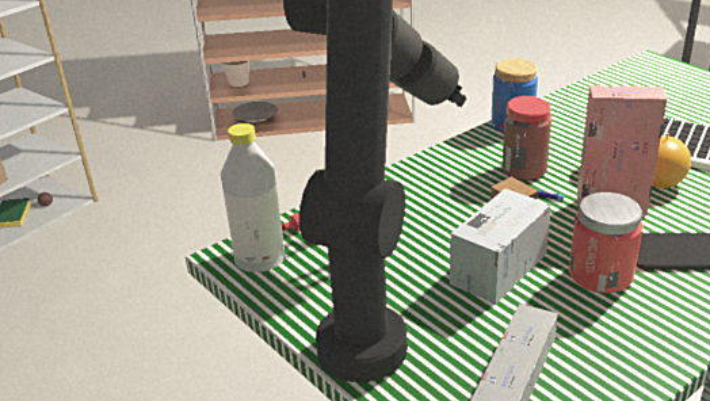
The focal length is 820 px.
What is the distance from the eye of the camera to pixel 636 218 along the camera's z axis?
0.931 meters

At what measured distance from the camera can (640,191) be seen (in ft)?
3.596

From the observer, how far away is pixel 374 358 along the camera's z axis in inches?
33.92

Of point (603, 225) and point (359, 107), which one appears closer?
point (359, 107)

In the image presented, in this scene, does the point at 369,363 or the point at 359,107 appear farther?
the point at 369,363

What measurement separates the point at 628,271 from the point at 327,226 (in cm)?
40.0

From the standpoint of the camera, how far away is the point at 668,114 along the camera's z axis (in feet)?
4.504

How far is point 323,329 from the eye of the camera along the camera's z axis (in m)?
0.903

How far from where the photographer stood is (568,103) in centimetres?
142.5

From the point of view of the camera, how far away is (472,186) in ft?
3.958

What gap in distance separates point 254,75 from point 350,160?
79.60 inches

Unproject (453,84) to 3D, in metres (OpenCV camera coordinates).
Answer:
(0.120, -0.142, 0.991)

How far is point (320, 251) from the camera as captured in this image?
1.088 m

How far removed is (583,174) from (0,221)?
171.4cm

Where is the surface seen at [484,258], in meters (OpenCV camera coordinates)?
(0.152, 0.068, 0.951)

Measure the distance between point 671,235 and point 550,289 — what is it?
204mm
